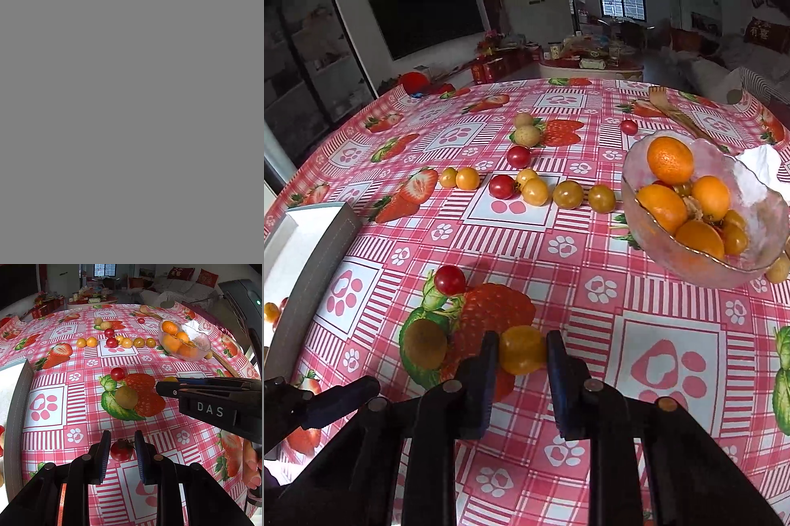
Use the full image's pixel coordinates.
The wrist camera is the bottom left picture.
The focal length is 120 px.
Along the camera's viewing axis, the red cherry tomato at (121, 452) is 11.0 centimeters out.
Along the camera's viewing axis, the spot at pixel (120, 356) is 21.5 centimeters out.
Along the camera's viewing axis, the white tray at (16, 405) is 10.9 centimeters out.
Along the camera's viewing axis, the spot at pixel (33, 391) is 15.1 centimeters out.
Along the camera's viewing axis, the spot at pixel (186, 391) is 8.5 centimeters out.
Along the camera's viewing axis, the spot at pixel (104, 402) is 15.6 centimeters out.
